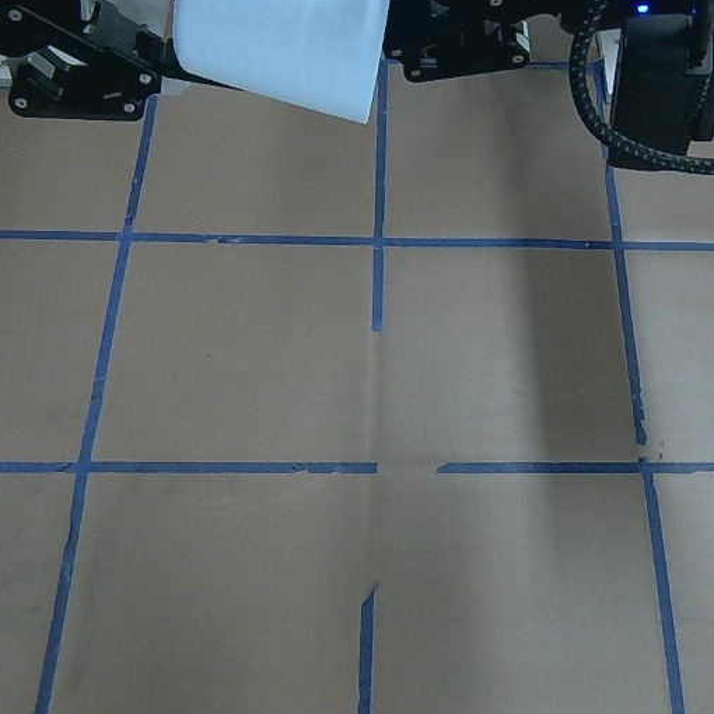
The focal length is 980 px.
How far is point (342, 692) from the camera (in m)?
0.760
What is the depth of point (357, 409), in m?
0.876
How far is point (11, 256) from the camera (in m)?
0.944
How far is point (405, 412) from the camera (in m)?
0.880
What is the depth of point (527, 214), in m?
0.993
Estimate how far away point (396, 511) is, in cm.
83.1
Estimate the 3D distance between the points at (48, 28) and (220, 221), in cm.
56.8
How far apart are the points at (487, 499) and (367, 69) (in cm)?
50.9
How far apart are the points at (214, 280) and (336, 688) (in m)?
0.398
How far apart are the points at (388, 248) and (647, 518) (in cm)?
35.7
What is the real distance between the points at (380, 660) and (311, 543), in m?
0.111
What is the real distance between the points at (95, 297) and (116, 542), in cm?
24.6
